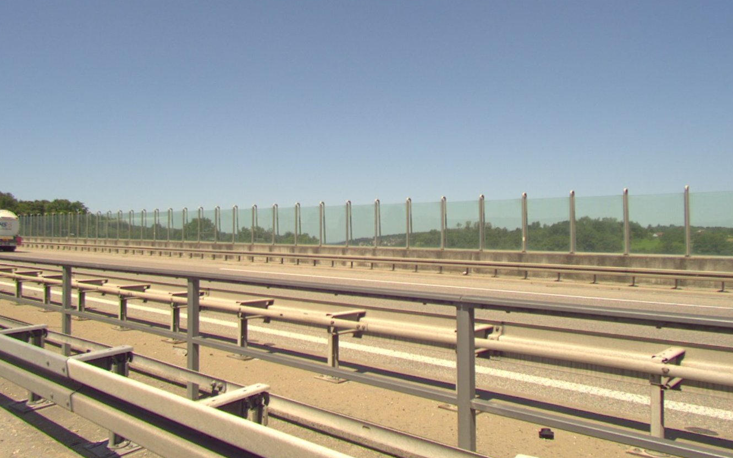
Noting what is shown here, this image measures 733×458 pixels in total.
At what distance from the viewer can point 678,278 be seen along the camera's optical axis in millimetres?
19459

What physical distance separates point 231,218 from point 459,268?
17.9m

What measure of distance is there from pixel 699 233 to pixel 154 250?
33913 millimetres

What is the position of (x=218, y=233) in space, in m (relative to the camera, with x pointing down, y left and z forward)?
(0.32, 10.36, 37.50)

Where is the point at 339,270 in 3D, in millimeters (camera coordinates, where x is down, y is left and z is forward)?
(2085, 1443, 28207)

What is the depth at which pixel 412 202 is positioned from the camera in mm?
27742

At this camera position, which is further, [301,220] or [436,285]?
[301,220]

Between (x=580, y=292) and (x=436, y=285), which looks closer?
(x=580, y=292)

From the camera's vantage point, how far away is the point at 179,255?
131 feet

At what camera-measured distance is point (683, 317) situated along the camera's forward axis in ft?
40.4

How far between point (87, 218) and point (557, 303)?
46827 mm

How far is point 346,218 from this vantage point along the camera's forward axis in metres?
30.4

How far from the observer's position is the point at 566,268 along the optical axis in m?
21.7

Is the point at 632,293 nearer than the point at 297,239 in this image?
Yes

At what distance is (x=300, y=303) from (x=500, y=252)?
46.5ft

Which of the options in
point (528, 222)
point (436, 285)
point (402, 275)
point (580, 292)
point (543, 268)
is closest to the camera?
point (580, 292)

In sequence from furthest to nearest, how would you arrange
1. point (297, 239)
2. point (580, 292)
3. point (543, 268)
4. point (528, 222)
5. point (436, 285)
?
point (297, 239), point (528, 222), point (543, 268), point (436, 285), point (580, 292)

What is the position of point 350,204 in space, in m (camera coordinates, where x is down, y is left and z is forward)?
(-1.30, 0.95, 30.16)

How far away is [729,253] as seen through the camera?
19719mm

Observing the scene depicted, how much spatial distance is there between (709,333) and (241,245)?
97.2 feet

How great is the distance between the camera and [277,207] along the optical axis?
33886mm

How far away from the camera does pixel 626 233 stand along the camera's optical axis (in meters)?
21.6

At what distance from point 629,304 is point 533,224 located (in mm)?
9498
